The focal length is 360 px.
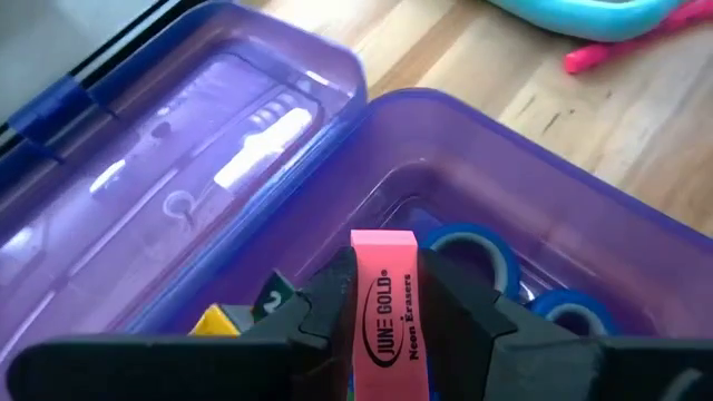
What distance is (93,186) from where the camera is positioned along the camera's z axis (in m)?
0.185

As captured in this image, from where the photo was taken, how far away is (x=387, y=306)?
0.304 feet

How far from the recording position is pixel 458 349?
0.226 ft

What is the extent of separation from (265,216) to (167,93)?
0.105 m

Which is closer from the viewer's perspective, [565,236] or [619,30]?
[565,236]

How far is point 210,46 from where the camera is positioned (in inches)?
8.29

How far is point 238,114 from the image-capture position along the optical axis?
187 mm

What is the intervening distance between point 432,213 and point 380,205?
2.2cm

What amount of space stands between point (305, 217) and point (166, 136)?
9.4 cm

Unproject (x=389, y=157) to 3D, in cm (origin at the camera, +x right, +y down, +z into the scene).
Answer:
(1.4, -2.0, 16.1)

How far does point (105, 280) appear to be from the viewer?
161mm

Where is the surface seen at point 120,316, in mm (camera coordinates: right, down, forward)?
(-102, 49, 153)

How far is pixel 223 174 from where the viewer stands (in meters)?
0.172

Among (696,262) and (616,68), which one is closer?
(696,262)

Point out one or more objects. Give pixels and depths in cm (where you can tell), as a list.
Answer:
- yellow crayon box [215, 323]
- pink eraser [386, 301]: 9.3 cm

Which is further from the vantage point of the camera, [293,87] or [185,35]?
[185,35]

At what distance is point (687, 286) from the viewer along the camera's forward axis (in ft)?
0.407

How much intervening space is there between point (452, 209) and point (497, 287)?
0.036 metres
